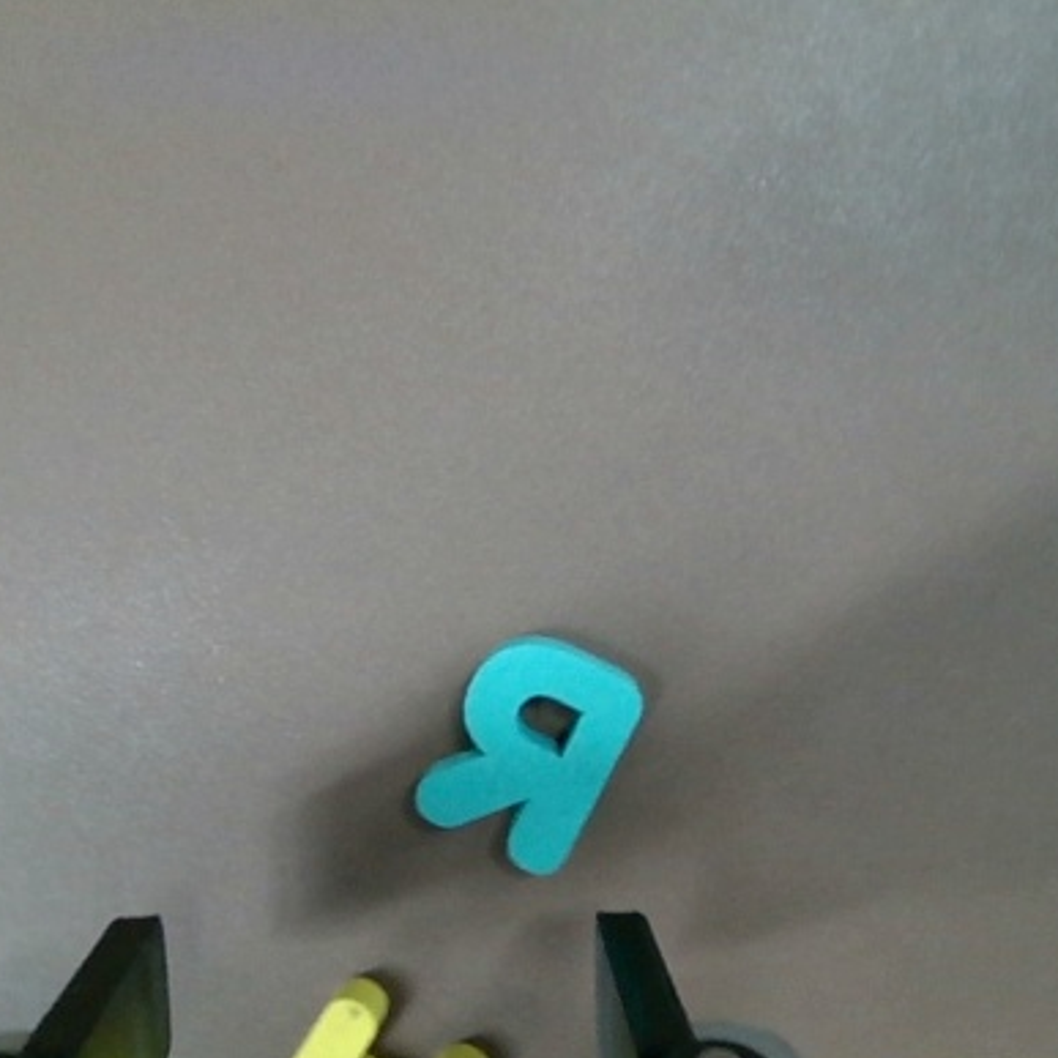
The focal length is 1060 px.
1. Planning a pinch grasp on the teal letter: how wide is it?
0.025 m
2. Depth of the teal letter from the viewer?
0.164 m
